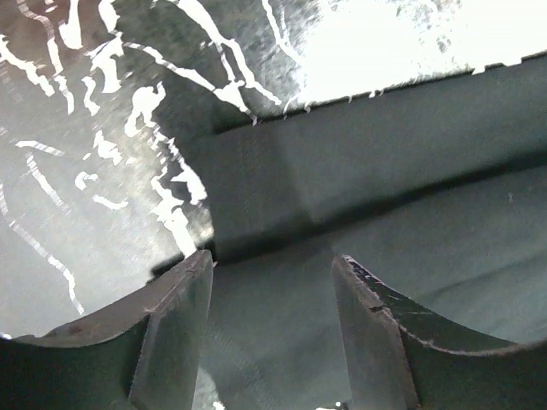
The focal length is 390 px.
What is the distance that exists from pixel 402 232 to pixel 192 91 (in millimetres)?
102

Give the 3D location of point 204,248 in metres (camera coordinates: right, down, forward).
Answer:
(-0.032, 0.021, 0.184)

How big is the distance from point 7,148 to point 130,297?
10.6cm

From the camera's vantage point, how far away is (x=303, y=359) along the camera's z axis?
0.591ft

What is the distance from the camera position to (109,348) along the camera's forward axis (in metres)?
0.060

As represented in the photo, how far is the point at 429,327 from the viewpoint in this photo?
0.080 m

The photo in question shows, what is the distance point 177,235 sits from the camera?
0.180 metres

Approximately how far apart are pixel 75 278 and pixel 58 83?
0.291ft

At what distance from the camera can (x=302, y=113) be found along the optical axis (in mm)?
164

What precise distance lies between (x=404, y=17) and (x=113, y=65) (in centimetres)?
11.5

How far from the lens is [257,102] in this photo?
161mm

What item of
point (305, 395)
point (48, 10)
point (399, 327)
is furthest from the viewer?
point (305, 395)

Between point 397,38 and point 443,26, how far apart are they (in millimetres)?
19

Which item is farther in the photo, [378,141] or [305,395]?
[305,395]

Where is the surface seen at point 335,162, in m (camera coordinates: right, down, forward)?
(0.027, -0.018, 0.167)

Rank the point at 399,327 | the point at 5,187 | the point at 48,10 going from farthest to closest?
the point at 5,187, the point at 48,10, the point at 399,327

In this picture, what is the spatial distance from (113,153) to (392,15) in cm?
12.5

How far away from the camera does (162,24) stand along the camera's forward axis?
147 millimetres

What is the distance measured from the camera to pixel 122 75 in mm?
153

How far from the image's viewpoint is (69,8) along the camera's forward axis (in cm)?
14.3

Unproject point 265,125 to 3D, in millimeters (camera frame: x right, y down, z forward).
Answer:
(-3, -32, 160)

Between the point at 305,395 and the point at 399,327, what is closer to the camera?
the point at 399,327

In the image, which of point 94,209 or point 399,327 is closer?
point 399,327
